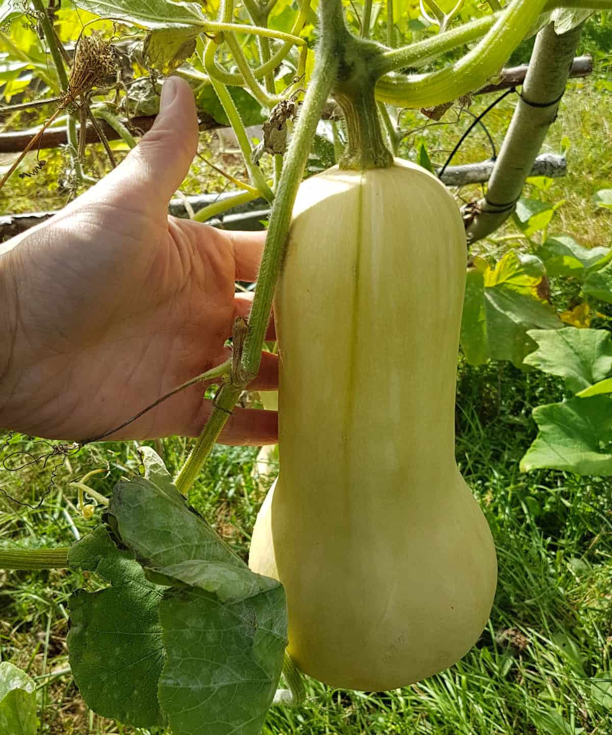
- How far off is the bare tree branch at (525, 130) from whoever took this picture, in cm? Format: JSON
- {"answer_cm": 75.8}
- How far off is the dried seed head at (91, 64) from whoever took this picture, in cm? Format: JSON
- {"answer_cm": 58.0}
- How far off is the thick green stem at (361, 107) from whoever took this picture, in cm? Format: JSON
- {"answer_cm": 48.8}
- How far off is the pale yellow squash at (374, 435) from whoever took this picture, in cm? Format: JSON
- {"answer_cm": 51.3}
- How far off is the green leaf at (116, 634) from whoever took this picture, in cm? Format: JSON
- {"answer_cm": 50.8}
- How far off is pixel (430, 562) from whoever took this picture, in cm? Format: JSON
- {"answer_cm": 53.1}
